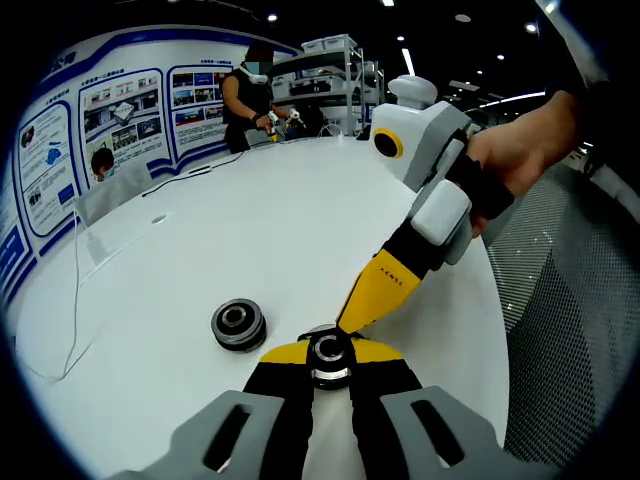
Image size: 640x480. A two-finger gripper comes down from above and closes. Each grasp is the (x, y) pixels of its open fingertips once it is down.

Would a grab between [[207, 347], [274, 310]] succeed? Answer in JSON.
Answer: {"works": true}

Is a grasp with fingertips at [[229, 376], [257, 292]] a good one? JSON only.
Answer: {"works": true}

